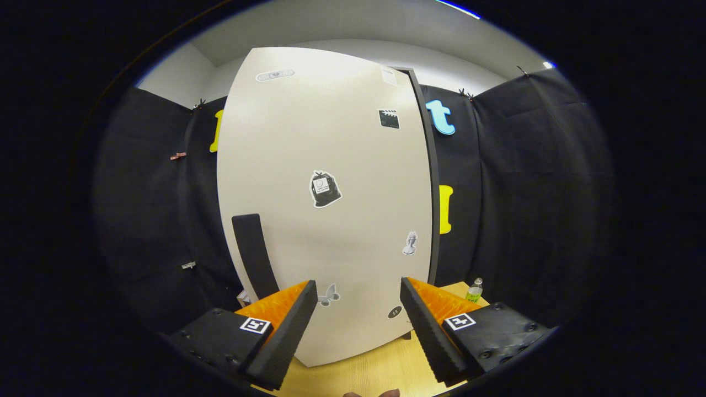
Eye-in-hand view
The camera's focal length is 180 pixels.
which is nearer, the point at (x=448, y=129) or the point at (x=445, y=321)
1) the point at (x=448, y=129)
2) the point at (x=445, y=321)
2

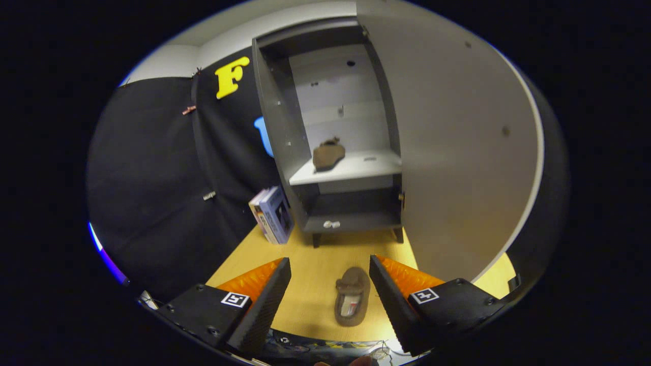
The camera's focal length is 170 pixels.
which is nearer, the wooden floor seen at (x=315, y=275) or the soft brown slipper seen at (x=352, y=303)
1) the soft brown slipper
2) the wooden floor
1

